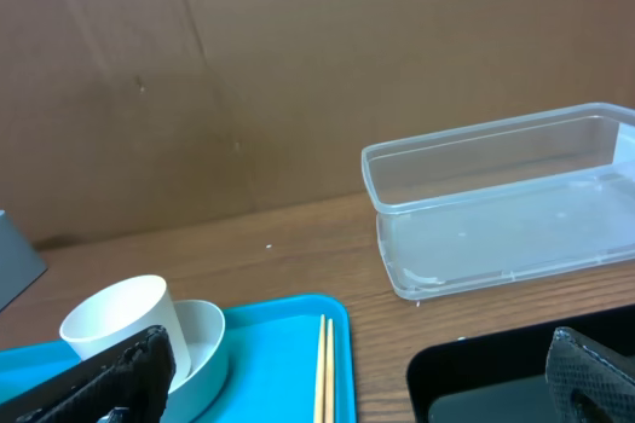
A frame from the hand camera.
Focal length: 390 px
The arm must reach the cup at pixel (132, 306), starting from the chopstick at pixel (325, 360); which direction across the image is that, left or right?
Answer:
Left
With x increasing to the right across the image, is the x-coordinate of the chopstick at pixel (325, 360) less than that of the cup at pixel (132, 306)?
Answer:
No
